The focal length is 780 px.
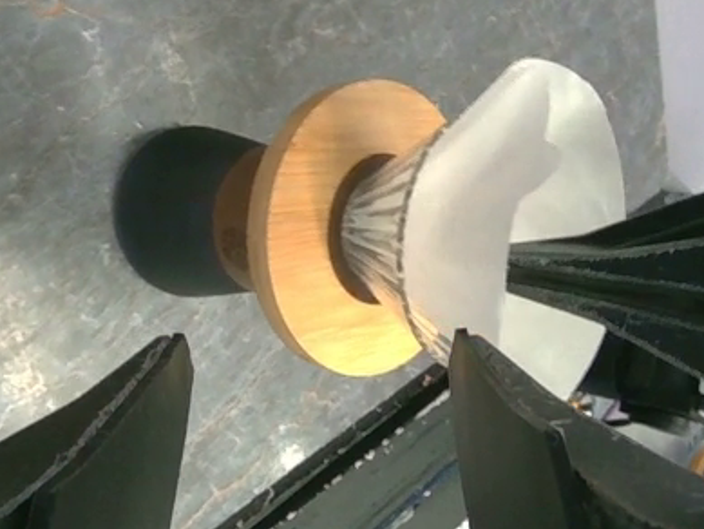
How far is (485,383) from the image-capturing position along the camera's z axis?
0.116 m

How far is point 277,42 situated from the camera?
45.2 cm

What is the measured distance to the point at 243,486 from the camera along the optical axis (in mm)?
471

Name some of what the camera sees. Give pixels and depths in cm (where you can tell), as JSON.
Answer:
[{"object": "white coffee filter", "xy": [507, 201], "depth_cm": 24.7}, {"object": "ring", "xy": [344, 229]}]

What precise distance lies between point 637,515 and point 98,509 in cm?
5.7

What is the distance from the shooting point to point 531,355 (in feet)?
0.872

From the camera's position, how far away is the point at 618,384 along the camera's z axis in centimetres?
64.4

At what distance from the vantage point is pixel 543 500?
0.286ft

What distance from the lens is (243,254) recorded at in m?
0.329

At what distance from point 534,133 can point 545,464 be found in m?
0.181

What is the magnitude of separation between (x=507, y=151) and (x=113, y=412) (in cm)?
17.7

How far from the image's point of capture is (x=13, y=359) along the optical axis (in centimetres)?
36.1

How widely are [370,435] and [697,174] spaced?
0.540m

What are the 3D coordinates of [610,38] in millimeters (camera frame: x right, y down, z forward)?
(241, -211, 731)

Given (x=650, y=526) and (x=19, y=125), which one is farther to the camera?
(x=19, y=125)

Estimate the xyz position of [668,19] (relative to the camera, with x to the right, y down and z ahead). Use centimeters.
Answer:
(33.5, -26.0, 83.0)

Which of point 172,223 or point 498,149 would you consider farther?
point 172,223

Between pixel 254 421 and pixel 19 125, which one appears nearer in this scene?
pixel 19 125
